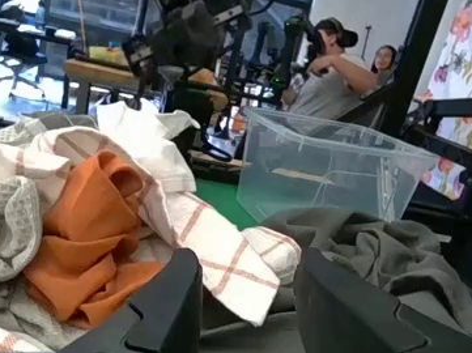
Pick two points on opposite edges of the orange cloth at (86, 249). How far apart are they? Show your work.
Actual size ≈ 11.6 cm
Edge pixels: (36, 300), (137, 198)
Size in pixels = √((137 - 36)² + (300 - 198)²) = 144 px
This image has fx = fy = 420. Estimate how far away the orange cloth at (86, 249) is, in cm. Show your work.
Depth = focal length · actual size / size in pixels = 420 · 11.6 / 144 = 33.8 cm
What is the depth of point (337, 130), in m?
0.826
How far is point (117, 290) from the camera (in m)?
0.346
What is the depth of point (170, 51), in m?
0.583
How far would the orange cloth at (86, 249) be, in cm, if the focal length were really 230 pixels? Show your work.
Depth = focal length · actual size / size in pixels = 230 · 11.6 / 144 = 18.5 cm
